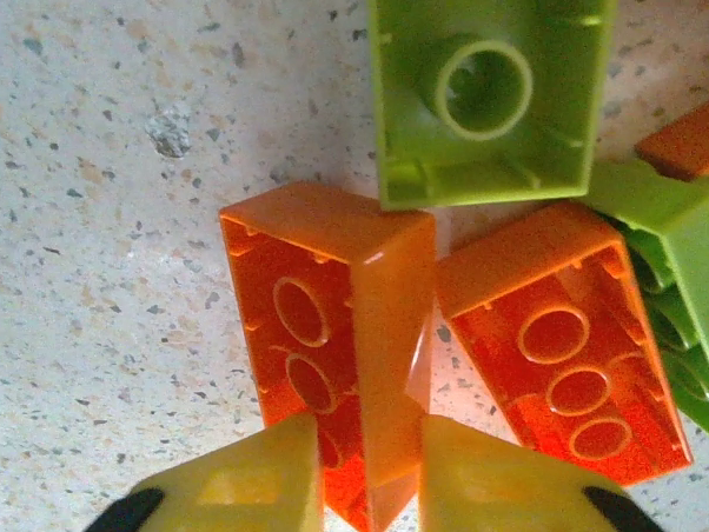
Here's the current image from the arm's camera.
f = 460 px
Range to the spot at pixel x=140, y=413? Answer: approx. 0.121 meters
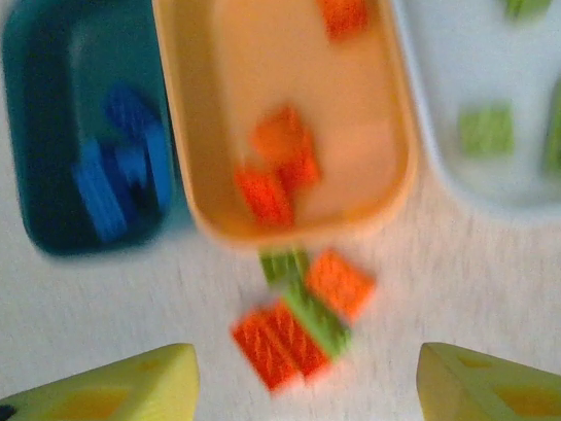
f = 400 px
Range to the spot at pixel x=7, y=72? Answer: approx. 0.363 meters
